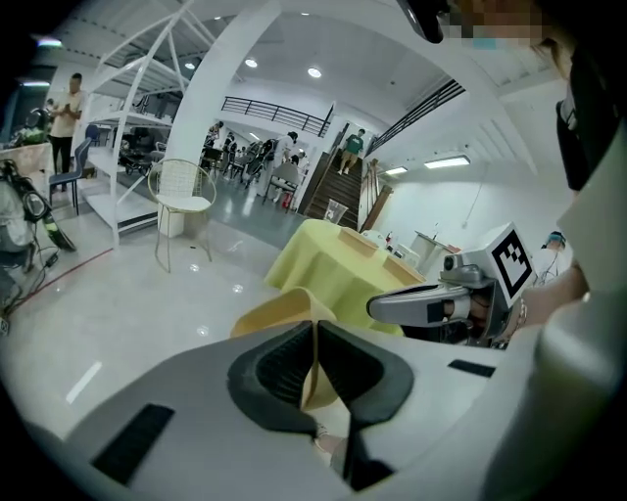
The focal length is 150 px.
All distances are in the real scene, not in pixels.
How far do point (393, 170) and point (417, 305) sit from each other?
5032 mm

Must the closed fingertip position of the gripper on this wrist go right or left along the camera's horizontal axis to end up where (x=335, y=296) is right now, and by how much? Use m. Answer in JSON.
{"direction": "right", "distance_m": 0.050}

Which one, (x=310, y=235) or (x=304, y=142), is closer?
(x=310, y=235)

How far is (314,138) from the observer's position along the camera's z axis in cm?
537.3

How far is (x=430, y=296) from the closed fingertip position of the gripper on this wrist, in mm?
108

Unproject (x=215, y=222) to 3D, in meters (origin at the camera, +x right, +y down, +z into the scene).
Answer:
(-0.894, -0.257, 1.180)

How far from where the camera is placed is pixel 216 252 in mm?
1234

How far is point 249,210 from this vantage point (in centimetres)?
190.0

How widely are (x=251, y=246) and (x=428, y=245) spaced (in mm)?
2716

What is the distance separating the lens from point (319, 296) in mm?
397

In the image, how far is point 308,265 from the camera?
420mm

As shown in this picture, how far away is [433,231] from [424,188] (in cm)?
142.2

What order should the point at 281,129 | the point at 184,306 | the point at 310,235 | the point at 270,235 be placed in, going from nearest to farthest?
1. the point at 310,235
2. the point at 184,306
3. the point at 270,235
4. the point at 281,129

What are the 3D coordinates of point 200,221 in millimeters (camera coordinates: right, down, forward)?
(-1072, -277, 1181)

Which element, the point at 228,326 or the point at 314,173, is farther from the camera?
the point at 314,173

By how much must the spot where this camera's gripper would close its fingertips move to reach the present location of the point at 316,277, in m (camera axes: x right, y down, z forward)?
(0.001, 0.022, 0.303)

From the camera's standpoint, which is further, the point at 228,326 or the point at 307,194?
the point at 307,194

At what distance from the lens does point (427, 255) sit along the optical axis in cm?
224.7

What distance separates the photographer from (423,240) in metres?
2.24

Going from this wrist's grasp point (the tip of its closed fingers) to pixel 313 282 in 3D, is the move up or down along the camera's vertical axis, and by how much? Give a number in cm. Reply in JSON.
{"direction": "down", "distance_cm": 3.9}

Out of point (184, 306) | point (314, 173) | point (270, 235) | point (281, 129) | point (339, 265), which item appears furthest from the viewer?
point (281, 129)

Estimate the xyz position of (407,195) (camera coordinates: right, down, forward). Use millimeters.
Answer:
(2768, -1656, 3794)

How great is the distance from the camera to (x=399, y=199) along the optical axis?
4149 millimetres

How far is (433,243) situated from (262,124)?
294.72 inches

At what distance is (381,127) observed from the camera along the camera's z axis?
5090 millimetres

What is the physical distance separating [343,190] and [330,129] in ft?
5.71

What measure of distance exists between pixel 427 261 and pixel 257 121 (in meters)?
7.88
